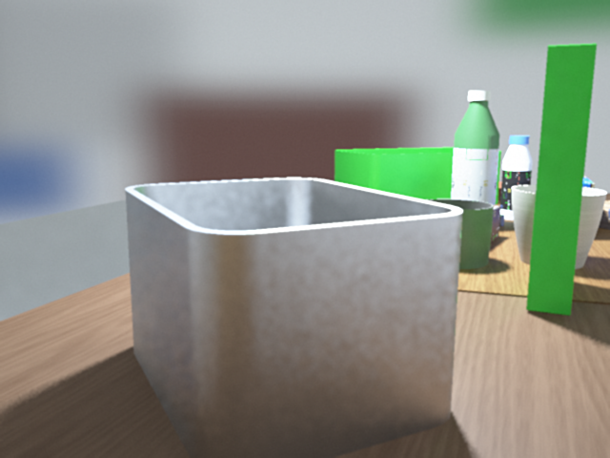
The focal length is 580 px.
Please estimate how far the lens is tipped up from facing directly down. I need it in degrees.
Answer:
79°.
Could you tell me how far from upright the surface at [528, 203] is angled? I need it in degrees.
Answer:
6°.
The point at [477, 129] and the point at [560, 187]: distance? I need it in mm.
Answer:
361 millimeters.
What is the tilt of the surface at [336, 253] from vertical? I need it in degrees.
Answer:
0°.
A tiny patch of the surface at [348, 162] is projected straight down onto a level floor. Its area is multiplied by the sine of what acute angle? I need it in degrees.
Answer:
0°.
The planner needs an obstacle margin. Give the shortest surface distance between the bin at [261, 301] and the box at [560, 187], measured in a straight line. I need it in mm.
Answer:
170 millimeters.
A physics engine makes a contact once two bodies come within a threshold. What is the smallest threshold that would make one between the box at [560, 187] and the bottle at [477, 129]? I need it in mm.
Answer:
236 millimeters.
